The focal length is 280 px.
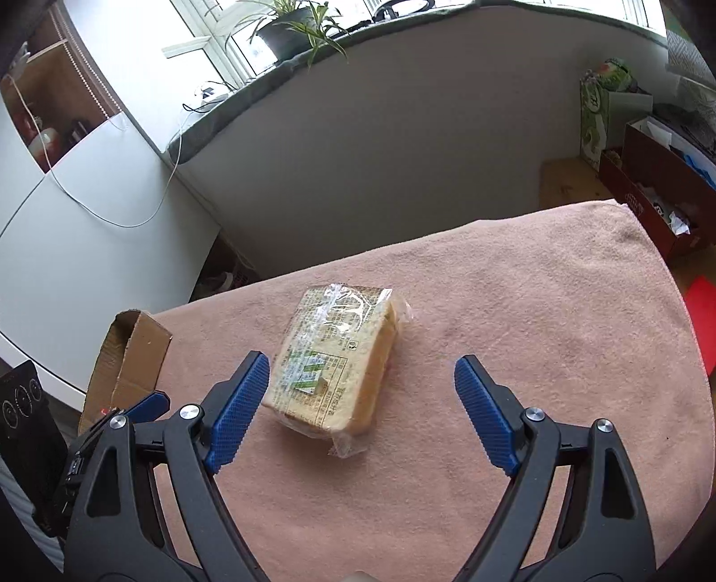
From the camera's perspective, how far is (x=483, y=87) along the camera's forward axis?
17.70 inches

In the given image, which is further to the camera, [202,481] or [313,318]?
[313,318]

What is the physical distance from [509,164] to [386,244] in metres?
0.434

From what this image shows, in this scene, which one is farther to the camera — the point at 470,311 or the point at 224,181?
the point at 224,181

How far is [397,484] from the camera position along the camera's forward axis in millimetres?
142

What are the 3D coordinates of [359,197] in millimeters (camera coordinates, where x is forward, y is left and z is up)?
(707, 1, 226)

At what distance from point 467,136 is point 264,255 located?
0.726 m

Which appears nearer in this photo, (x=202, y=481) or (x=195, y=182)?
(x=202, y=481)

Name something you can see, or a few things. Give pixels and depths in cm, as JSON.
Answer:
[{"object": "box", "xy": [130, 354], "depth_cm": 26.4}, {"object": "desk", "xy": [537, 314], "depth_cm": 16.8}]

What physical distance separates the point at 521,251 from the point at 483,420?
17.0 cm

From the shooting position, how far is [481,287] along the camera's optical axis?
0.658ft

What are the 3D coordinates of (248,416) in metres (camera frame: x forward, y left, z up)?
(0.085, 0.040, -0.048)

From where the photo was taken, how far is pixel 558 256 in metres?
0.182

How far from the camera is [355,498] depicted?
0.145 meters

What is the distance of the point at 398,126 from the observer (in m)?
0.549

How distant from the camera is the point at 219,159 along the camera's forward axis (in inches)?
24.03

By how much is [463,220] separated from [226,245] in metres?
0.764

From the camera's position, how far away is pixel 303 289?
278 mm
